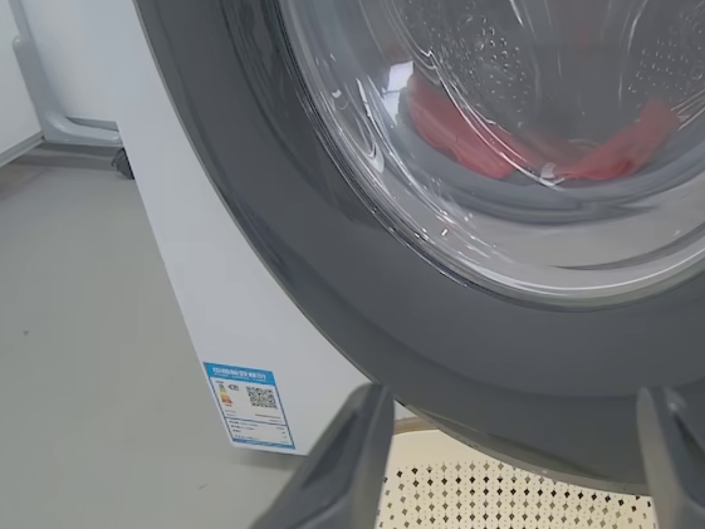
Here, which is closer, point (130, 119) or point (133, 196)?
point (130, 119)

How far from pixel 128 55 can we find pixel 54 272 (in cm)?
64.9

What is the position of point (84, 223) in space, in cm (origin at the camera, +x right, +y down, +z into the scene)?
(-41.6, -6.0, 114.4)

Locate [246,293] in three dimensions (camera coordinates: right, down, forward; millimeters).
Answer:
(-80, 25, 530)

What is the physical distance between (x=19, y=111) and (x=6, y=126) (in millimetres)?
39

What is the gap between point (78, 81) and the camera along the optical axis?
123.8 cm

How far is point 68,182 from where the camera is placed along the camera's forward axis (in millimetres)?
1278

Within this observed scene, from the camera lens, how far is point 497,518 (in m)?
0.511

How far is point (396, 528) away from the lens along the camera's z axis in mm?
508

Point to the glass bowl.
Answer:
(566, 11)

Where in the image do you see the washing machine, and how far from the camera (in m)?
(225,275), 0.528 m

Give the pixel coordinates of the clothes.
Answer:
(461, 140)

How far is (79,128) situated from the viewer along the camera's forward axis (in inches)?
51.66

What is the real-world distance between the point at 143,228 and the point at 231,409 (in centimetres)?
56.9

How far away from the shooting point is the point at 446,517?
0.513 m

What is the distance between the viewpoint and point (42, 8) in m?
1.176

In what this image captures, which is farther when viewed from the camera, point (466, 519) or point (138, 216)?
point (138, 216)

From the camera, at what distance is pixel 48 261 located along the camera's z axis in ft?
3.444

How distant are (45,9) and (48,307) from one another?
1.718 ft
